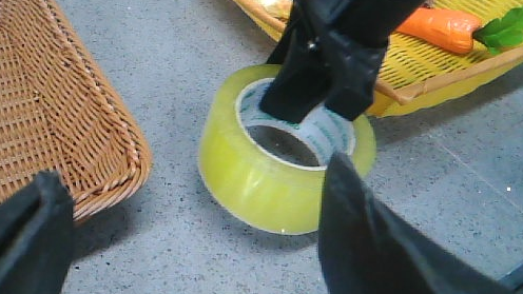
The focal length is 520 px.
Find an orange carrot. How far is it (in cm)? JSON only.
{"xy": [447, 30], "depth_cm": 53.6}
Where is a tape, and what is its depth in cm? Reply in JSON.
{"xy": [267, 188], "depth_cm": 31.4}
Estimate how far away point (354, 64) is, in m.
0.29
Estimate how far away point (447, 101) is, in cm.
50.2
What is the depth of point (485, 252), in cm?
37.3
